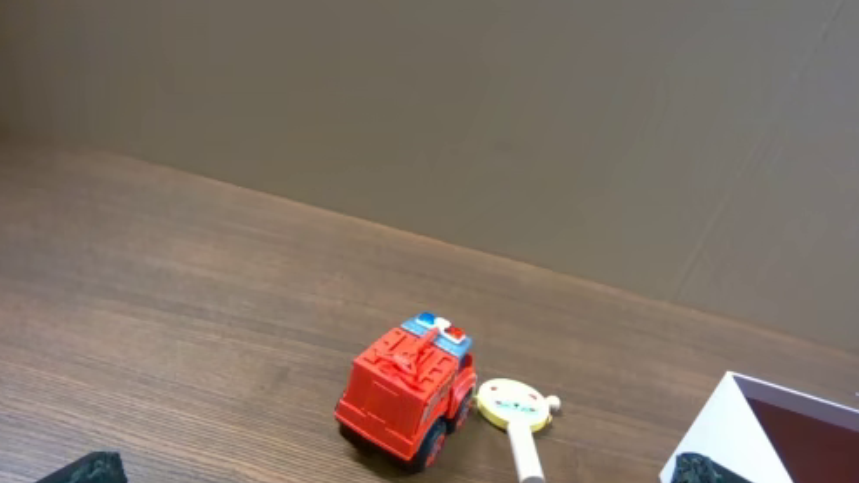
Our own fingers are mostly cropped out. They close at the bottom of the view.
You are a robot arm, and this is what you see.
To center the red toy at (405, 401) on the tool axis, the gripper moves 3 millimetres to the right and 116 millimetres down.
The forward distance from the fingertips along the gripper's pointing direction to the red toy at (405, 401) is 168 millimetres.
